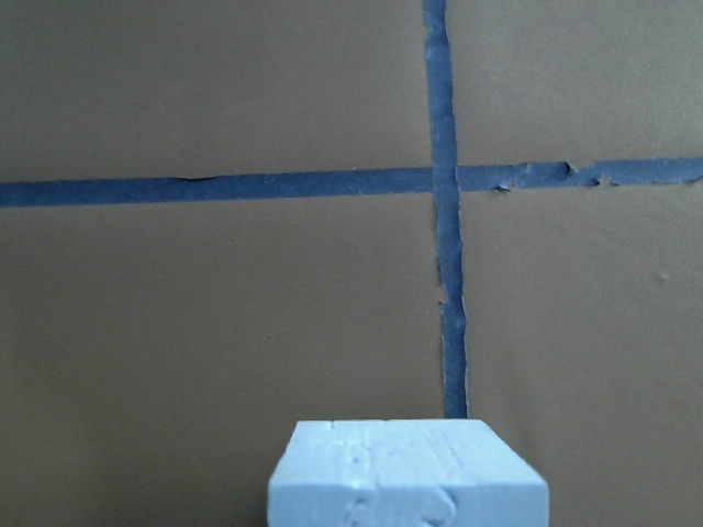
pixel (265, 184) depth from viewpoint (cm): 19
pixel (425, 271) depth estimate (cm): 19
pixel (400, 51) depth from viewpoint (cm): 20
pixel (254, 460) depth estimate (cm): 19
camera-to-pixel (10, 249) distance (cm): 19
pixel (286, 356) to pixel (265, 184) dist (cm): 7
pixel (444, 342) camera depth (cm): 19
